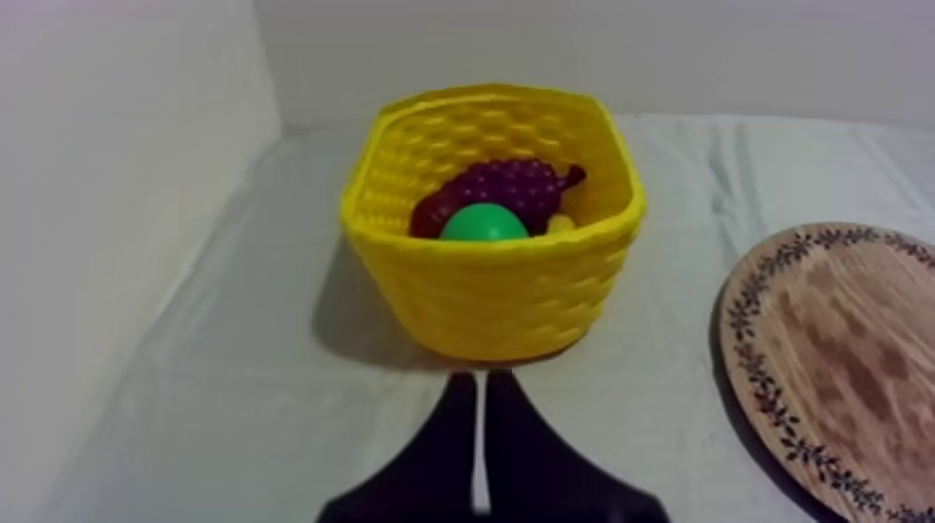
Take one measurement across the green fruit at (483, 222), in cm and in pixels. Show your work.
Physical size: about 5.8 cm
Edges: (445, 222), (522, 222)
Size in the image = 522 - 445 = 77 px
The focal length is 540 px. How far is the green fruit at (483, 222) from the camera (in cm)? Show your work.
Distance from the camera = focal length * physical size / size in the image = 540 * 5.8 / 77 = 40.7 cm
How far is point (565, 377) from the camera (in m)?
0.36
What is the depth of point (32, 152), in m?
0.31
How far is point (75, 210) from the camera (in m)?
0.36
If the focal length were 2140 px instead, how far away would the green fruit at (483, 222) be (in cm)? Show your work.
Distance from the camera = focal length * physical size / size in the image = 2140 * 5.8 / 77 = 161.2 cm
